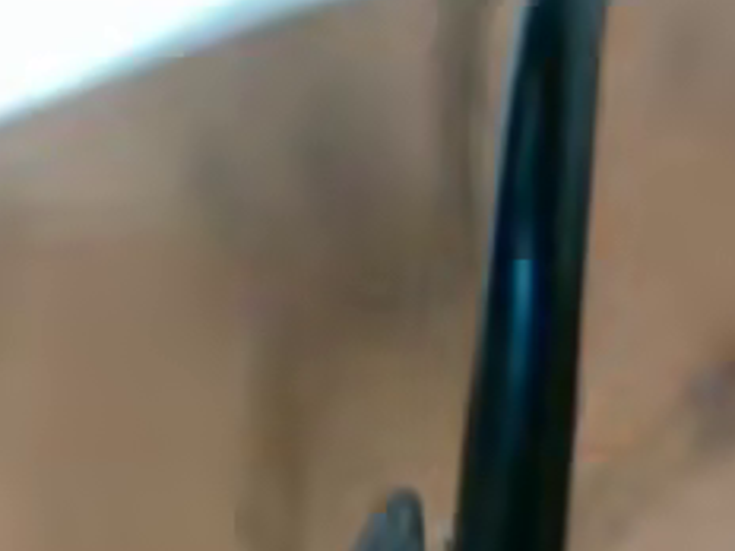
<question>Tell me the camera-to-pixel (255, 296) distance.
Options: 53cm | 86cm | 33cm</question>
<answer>53cm</answer>
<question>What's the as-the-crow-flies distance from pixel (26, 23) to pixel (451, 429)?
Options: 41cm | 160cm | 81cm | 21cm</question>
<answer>41cm</answer>
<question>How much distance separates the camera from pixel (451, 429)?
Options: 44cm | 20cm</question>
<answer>44cm</answer>
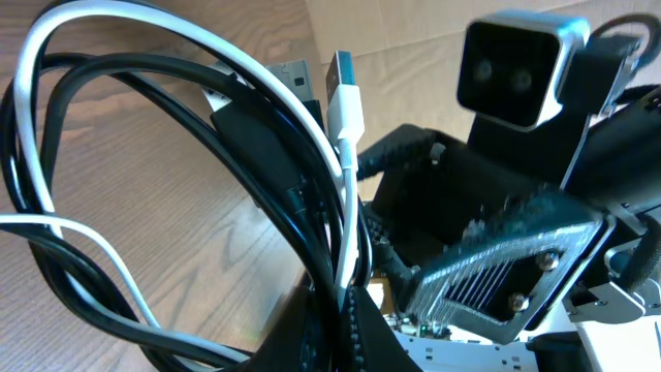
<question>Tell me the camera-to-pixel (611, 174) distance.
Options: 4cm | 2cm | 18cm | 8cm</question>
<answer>18cm</answer>
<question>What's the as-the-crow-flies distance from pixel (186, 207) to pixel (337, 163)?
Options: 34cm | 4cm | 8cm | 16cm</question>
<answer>34cm</answer>
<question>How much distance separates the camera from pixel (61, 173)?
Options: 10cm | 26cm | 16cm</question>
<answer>26cm</answer>
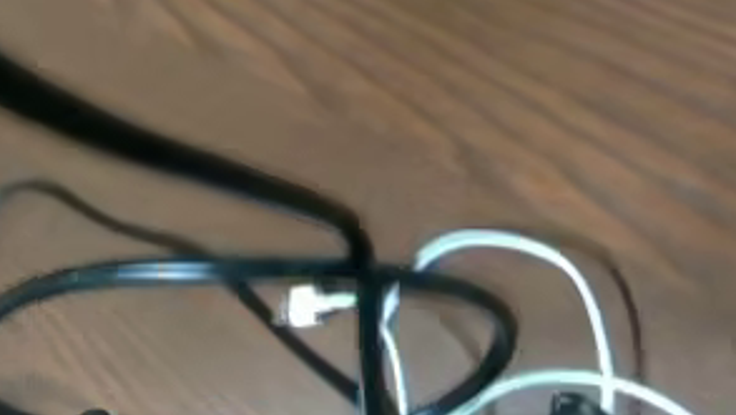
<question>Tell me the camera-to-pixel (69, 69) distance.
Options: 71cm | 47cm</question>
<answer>47cm</answer>
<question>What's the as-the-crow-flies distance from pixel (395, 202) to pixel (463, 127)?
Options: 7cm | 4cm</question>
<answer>4cm</answer>
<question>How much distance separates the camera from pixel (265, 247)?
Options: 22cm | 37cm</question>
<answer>37cm</answer>
